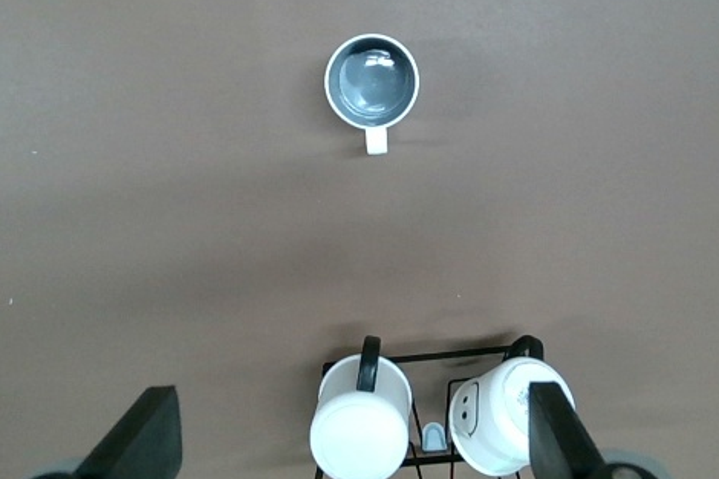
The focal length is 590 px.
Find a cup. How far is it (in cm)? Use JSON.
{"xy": [370, 72], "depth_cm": 58.9}
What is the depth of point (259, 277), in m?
0.644
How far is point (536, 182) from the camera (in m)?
0.624
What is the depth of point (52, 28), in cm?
60.0
